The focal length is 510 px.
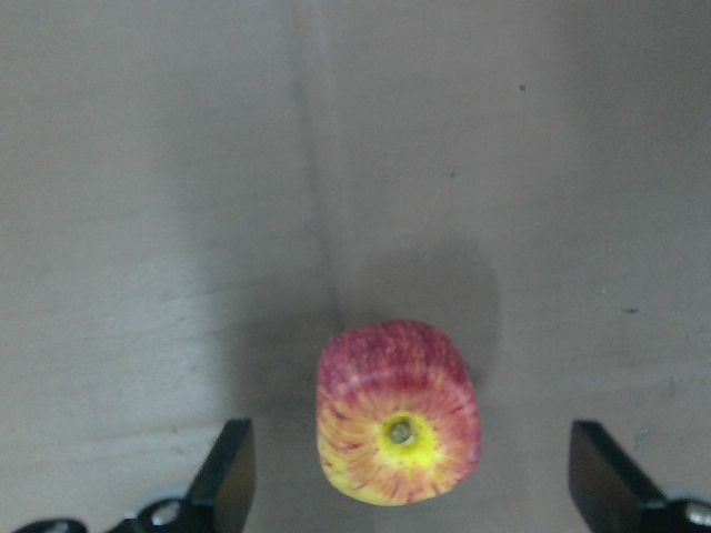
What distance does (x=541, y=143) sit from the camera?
0.285m

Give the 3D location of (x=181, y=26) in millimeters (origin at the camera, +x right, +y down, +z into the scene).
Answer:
(-95, -127, 271)

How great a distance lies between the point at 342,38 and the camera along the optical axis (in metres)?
0.282

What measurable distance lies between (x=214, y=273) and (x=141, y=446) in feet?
0.353

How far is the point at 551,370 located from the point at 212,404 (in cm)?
19.2

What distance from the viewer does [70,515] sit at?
0.967 feet

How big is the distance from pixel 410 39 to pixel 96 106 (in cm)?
17.2

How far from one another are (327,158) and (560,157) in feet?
0.424

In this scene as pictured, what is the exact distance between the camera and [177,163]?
10.87 inches

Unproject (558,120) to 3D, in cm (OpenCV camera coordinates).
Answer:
(10.9, -8.0, 28.4)

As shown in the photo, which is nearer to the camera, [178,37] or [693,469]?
[178,37]

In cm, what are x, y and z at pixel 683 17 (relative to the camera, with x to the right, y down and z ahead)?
(17.5, -13.5, 27.7)

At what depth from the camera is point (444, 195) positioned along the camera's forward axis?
0.289 m

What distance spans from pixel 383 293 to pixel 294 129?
10.4cm

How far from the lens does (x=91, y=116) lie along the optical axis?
0.890 feet

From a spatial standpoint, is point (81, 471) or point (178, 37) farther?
point (81, 471)

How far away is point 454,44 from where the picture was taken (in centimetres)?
28.2

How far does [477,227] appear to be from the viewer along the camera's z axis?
29.0 centimetres

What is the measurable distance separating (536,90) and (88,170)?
24.6 centimetres

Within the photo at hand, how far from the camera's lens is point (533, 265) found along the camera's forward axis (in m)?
0.288
